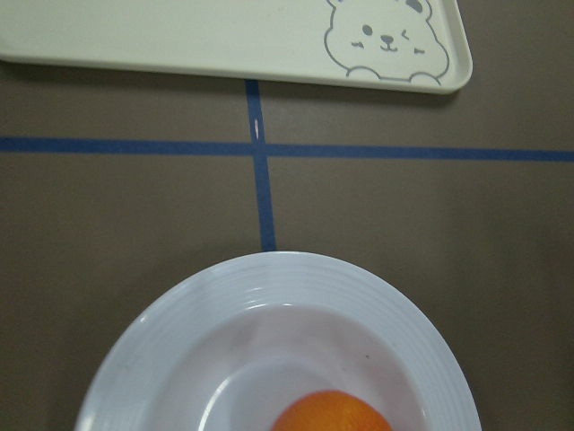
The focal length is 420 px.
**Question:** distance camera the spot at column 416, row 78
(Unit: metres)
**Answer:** Around 0.353 metres

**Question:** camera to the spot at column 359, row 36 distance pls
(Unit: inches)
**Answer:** Around 13.9 inches

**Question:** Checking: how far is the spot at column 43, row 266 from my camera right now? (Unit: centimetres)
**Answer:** Around 24.2 centimetres

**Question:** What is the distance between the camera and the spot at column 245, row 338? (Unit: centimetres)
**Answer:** Around 23.5 centimetres

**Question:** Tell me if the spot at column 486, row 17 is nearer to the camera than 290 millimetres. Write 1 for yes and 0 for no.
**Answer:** 0

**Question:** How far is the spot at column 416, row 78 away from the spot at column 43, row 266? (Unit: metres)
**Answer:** Around 0.311 metres

